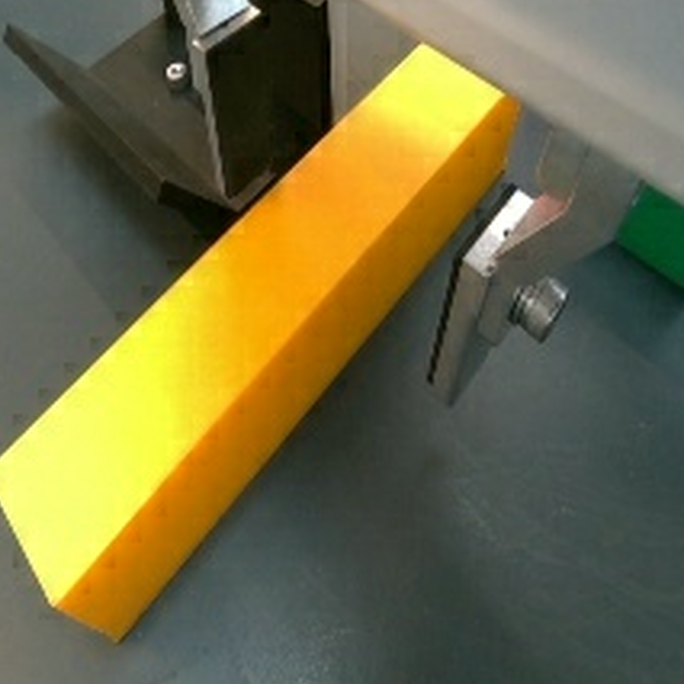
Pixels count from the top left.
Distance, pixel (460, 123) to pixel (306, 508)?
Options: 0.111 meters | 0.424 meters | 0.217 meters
0.111 meters

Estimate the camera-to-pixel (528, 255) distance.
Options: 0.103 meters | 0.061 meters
0.103 meters

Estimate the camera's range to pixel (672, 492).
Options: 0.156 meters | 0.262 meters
0.156 meters

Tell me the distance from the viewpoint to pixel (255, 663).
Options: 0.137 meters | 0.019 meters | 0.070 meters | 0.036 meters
0.137 meters

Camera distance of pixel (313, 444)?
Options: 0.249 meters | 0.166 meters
0.166 meters

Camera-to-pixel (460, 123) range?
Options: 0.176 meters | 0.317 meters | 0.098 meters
0.176 meters

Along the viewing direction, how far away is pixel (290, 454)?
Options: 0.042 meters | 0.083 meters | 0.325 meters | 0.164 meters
0.164 meters

